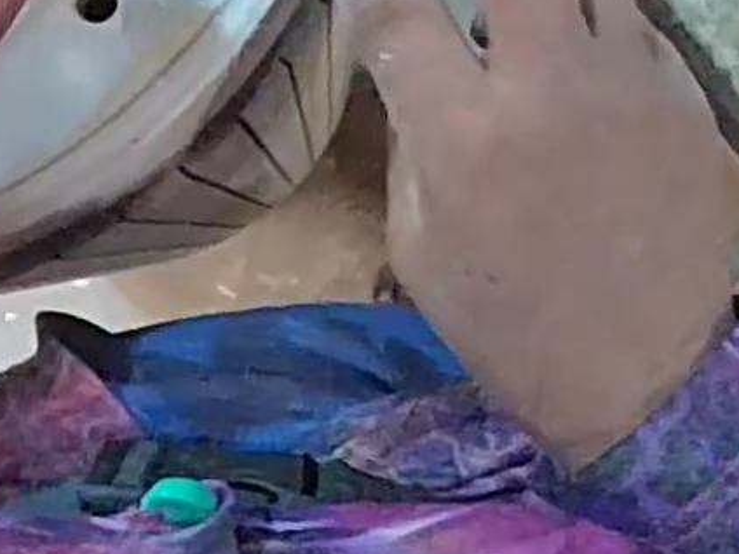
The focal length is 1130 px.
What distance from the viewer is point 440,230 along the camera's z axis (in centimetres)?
24.4

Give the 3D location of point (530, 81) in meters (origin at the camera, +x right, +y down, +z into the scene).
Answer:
(0.034, -0.041, 0.232)

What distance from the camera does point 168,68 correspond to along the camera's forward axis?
270mm

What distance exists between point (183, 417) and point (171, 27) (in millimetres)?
97

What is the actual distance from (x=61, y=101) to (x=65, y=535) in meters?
0.103

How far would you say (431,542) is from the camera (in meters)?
0.210

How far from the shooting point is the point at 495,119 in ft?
0.759

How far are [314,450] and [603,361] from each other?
0.082 m

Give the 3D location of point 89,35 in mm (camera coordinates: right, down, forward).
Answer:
(-64, -56, 269)

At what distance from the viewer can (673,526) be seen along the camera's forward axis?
0.803 feet

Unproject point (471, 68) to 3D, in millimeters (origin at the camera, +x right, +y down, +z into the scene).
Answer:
(22, -44, 235)

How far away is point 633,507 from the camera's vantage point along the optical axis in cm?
24.8

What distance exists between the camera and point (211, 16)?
0.270 metres

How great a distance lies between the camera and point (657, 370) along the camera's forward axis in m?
0.246

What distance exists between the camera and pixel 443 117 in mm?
235
